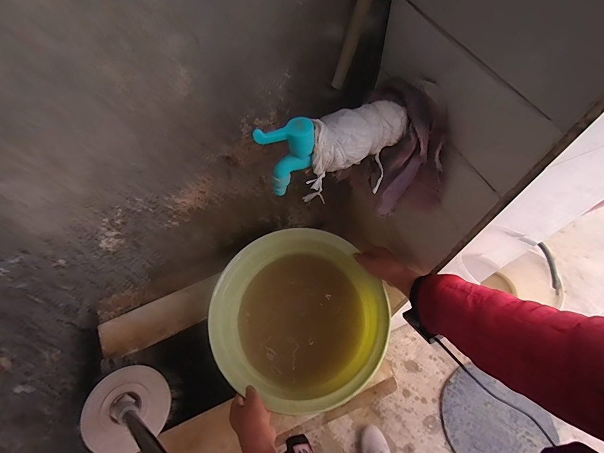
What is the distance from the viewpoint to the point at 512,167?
32.2 centimetres

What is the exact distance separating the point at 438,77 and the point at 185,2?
28.8 centimetres

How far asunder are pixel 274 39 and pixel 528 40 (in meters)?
0.269

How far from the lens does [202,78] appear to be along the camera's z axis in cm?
38.9

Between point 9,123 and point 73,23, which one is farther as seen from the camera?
point 9,123

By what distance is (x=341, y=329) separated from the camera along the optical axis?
70.0 cm

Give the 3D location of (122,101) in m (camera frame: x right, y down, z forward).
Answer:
(-0.217, -0.151, 0.376)

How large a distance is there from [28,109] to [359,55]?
16.11 inches

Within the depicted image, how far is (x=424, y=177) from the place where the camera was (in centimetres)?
42.2

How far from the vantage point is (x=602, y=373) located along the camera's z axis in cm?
25.2

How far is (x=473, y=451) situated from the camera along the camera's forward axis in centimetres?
100.0

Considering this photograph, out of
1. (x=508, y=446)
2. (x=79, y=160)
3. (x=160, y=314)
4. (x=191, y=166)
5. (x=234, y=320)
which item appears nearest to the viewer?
(x=79, y=160)

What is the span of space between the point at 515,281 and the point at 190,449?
1200 mm

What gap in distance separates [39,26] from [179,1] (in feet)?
0.431

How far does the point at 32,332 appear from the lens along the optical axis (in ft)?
2.184

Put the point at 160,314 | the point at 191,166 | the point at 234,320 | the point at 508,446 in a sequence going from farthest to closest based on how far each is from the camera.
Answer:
the point at 508,446 → the point at 160,314 → the point at 234,320 → the point at 191,166

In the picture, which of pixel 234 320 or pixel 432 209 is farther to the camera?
pixel 234 320

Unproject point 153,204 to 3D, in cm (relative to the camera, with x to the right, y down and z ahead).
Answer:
(-25.9, -3.8, 54.3)

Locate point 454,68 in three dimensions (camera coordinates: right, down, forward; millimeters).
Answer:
(164, -170, 335)

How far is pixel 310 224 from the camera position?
2.601 feet

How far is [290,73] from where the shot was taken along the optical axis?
1.406 ft

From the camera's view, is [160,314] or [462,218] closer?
[462,218]

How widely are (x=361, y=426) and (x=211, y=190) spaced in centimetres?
94.6
